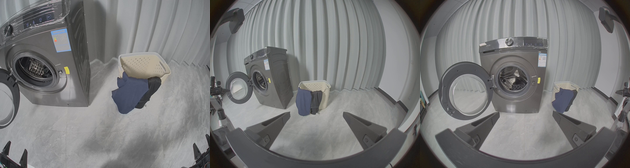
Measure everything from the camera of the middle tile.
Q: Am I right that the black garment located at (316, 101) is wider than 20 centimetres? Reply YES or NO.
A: NO
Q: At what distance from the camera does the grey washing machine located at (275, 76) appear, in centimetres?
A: 56.4 centimetres
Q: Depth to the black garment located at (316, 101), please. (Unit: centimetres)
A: 61.9 centimetres
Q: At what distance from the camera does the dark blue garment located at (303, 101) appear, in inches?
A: 23.5 inches
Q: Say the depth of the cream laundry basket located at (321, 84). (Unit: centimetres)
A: 86.5 centimetres
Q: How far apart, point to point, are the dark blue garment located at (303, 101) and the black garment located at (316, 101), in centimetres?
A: 14.6 centimetres
